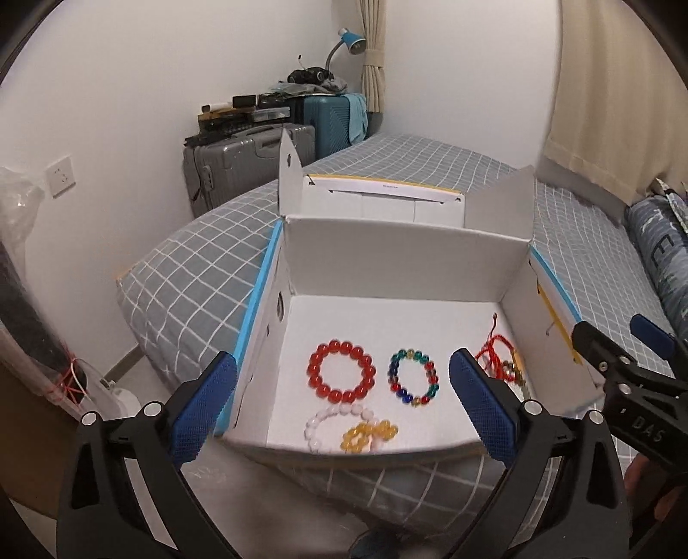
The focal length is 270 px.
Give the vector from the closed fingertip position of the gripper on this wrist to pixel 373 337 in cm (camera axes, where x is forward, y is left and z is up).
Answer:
(18.8, -3.9, -3.3)

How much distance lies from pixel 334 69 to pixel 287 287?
53.78 inches

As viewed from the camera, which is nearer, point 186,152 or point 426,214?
point 426,214

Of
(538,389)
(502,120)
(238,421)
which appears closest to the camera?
(238,421)

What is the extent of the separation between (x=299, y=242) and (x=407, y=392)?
0.688ft

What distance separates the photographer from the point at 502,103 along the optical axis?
85.2cm

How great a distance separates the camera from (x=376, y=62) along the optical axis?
3.062 feet

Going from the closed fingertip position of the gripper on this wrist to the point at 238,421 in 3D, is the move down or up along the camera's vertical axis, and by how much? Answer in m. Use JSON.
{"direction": "down", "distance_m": 0.056}

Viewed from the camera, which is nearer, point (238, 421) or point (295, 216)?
point (238, 421)

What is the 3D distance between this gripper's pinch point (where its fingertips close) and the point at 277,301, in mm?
165

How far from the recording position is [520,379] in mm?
265

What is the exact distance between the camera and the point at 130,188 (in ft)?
1.94

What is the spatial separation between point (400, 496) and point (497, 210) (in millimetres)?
444

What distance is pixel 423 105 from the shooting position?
3.473 ft

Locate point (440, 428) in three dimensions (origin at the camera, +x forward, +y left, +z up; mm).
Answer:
(233, -104, -153)

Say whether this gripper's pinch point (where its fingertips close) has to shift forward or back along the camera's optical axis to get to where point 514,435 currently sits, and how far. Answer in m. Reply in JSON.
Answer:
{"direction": "back", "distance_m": 0.075}

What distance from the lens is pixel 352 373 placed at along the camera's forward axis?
0.28m

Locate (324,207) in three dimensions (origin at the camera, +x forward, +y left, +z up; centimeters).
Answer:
(50.4, 3.5, 14.5)

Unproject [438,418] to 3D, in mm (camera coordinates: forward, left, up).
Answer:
(242, -103, -145)

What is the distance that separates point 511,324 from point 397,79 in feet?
4.25

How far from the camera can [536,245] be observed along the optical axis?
57.2cm

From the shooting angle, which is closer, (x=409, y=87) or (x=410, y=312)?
(x=410, y=312)

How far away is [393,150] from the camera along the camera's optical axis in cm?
102.5

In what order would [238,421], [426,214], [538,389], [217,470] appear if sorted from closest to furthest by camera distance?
[238,421], [538,389], [426,214], [217,470]

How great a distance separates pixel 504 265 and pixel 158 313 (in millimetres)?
510

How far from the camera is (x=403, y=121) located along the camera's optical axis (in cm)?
116.7

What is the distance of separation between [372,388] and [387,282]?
142 millimetres
